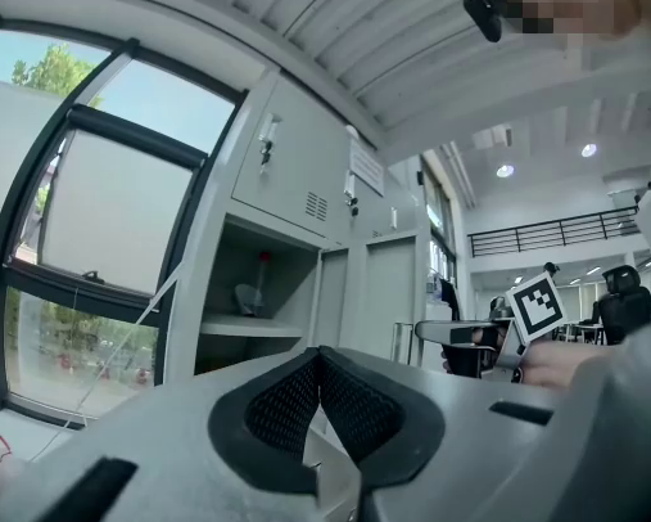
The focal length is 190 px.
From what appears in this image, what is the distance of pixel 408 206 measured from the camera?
0.918 metres

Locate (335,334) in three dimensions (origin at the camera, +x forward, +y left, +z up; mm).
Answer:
(400, -23, -157)

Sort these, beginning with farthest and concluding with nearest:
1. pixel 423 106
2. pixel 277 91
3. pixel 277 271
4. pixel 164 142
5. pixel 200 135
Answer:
1. pixel 423 106
2. pixel 200 135
3. pixel 164 142
4. pixel 277 271
5. pixel 277 91

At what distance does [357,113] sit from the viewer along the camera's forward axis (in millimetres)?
1342

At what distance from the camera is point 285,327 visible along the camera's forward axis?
466mm

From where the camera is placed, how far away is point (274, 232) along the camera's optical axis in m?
0.394

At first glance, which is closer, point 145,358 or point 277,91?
point 277,91

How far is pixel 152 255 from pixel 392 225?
114.4 centimetres

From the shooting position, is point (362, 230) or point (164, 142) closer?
point (362, 230)

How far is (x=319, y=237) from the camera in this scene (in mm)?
473

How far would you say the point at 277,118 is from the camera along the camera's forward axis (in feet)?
1.349

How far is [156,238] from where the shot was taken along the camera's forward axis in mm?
775

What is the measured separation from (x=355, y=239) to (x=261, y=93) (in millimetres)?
482

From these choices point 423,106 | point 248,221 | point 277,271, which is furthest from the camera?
point 423,106

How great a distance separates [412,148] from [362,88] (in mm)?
691

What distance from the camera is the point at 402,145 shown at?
1550 mm

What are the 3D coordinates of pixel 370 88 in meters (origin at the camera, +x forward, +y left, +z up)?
(1.249, -0.396, 1.408)

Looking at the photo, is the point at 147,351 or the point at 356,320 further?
the point at 147,351

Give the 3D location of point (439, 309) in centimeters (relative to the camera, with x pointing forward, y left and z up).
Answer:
(94.8, -60.5, -25.7)

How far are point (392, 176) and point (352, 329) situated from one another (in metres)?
0.730

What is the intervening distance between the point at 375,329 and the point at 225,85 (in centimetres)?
169.5

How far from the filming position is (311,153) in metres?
0.481

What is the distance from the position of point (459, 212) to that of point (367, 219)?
6.325 m
